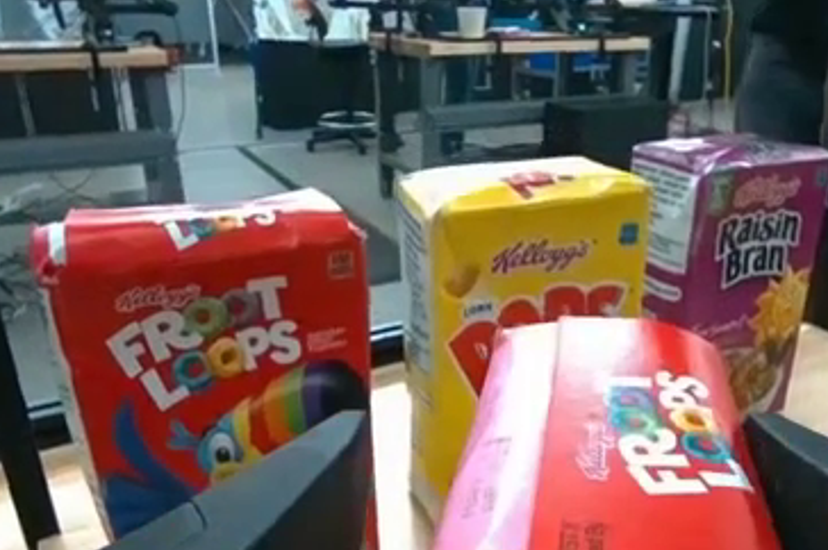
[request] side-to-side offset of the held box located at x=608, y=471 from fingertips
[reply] 0.3 centimetres to the right
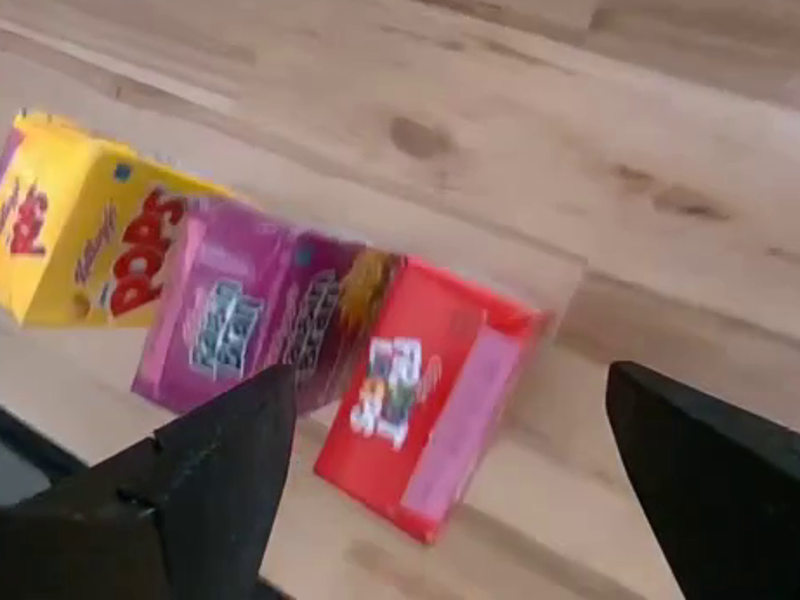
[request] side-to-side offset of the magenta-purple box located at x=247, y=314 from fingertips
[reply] 5.8 centimetres to the left
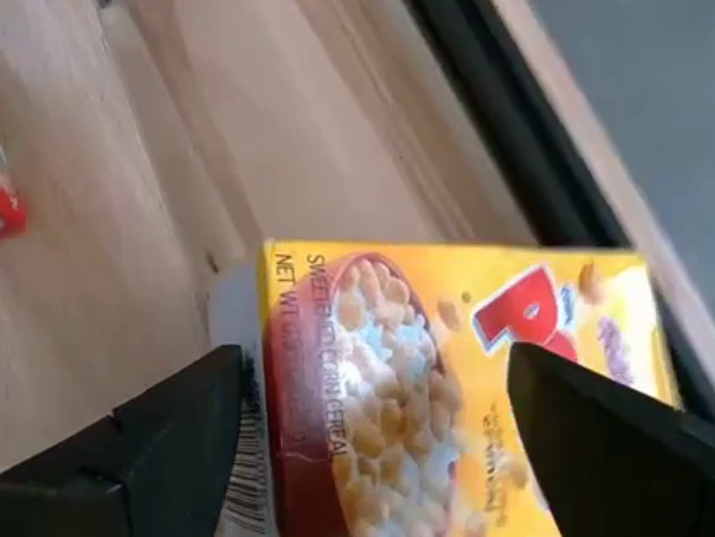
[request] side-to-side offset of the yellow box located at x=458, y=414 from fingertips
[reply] 1.4 centimetres to the right
